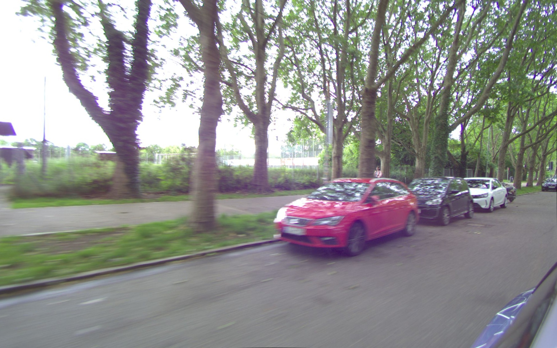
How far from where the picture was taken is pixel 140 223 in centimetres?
730

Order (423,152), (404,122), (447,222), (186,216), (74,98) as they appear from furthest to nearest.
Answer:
1. (404,122)
2. (423,152)
3. (74,98)
4. (447,222)
5. (186,216)

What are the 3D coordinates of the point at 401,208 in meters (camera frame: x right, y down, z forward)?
(2.97, 0.86, 6.78)

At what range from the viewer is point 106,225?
6.99m

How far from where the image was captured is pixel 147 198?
40.3 ft

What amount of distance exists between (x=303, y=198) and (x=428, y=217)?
15.6 feet

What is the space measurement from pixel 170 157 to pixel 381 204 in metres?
11.2

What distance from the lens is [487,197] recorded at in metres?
11.9

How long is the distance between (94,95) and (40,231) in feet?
22.7

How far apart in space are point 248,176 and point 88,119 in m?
9.02

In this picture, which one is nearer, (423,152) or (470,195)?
(470,195)

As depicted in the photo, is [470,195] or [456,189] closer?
[456,189]

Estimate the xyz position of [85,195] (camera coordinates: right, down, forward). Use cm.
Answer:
(-799, 98, 1217)

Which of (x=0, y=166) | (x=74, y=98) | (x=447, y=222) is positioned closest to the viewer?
(x=447, y=222)

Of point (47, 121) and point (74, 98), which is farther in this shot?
point (47, 121)

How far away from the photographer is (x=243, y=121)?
24.1m

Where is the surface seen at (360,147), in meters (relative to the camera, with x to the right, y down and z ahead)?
(3.48, -0.92, 11.67)

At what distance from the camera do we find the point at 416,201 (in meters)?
7.57

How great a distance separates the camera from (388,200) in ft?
21.2

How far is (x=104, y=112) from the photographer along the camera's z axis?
11.5 meters

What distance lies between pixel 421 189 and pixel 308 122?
639 inches

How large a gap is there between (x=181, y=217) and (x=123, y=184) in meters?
5.97

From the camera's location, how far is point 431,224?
8.68 m
